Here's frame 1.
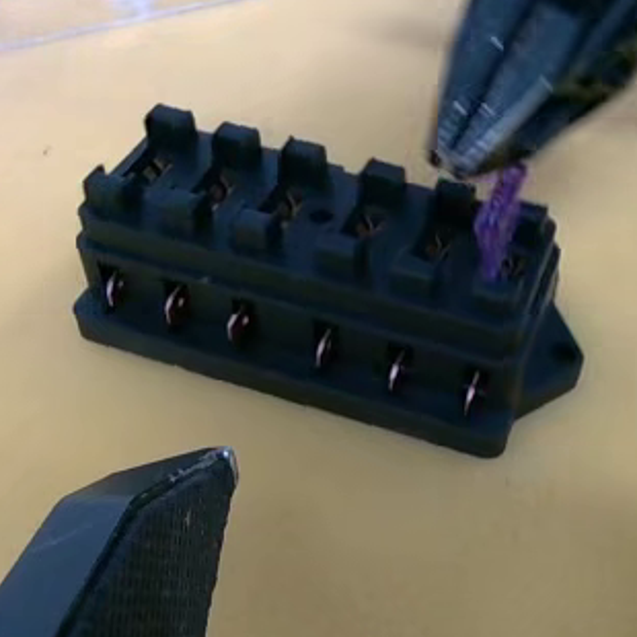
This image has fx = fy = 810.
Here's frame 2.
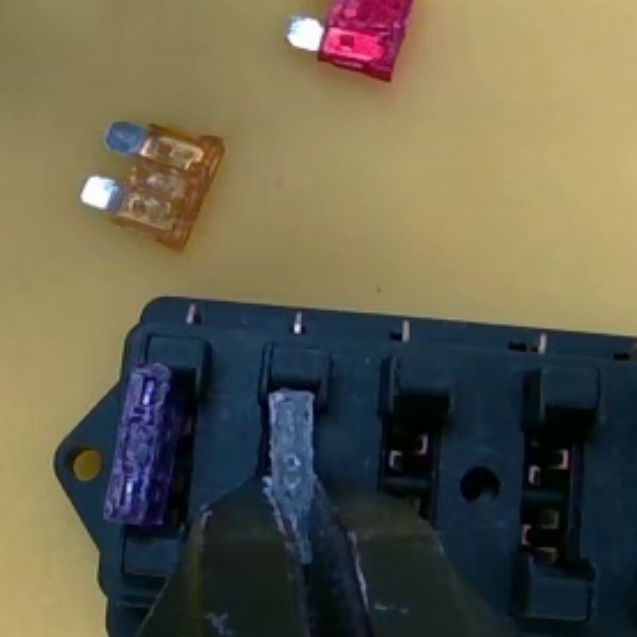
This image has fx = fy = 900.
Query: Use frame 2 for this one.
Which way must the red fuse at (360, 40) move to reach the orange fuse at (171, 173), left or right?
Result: left
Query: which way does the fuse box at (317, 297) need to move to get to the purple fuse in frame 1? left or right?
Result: right
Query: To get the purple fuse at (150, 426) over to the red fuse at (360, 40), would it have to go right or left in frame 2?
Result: right
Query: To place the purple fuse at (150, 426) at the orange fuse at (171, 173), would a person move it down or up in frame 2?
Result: up
